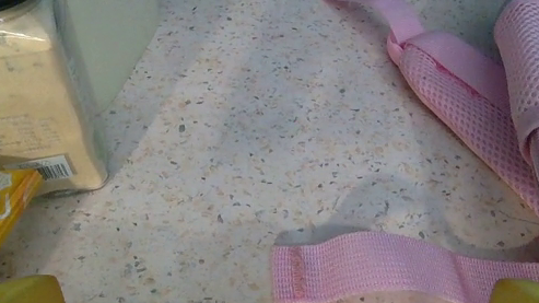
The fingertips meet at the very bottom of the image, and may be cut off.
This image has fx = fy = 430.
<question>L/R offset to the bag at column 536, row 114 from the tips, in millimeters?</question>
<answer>107 millimeters to the right.</answer>
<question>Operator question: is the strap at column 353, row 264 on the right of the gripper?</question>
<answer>Yes.</answer>
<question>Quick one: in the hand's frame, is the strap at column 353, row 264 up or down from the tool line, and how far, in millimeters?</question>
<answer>46 millimeters down.</answer>
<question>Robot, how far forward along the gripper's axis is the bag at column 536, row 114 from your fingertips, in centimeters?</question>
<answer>9.4 centimeters.</answer>
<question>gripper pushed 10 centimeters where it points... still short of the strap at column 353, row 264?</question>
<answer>No.</answer>
